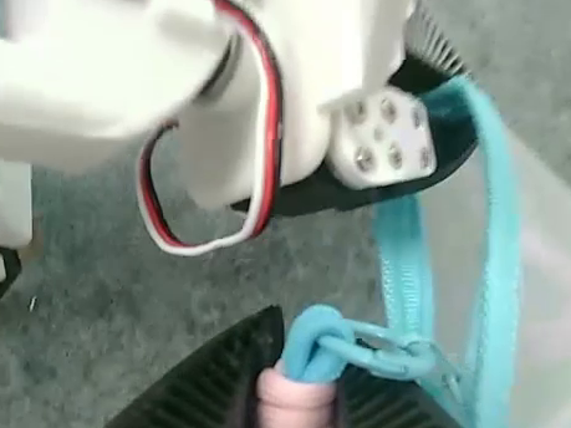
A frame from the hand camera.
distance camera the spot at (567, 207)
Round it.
Its depth is about 0.29 metres.
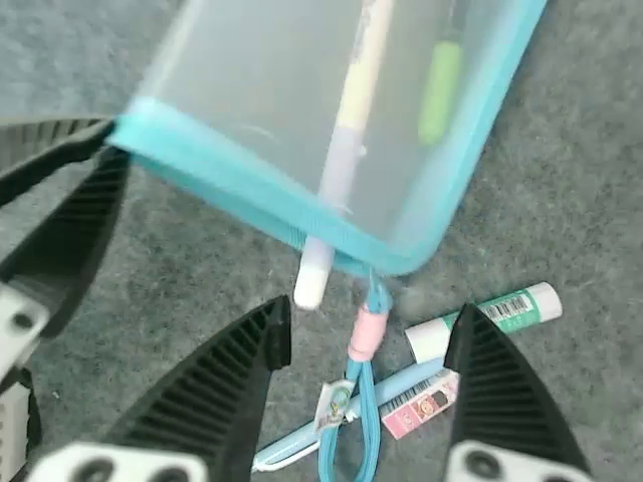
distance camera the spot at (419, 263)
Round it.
Its depth is about 0.22 metres.
